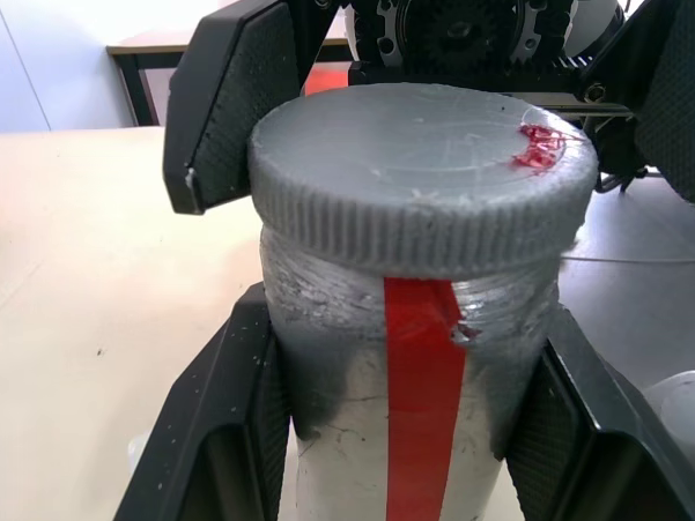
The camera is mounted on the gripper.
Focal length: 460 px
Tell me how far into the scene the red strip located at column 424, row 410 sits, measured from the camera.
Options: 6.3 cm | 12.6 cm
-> 6.3 cm
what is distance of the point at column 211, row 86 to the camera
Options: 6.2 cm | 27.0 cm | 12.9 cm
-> 6.2 cm
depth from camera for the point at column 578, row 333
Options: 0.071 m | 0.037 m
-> 0.071 m
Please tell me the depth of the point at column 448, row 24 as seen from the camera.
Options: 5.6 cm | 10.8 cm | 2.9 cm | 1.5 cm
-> 10.8 cm
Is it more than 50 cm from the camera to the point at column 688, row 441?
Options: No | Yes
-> No
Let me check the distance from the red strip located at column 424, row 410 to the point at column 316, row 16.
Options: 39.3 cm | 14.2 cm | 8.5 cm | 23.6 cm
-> 8.5 cm
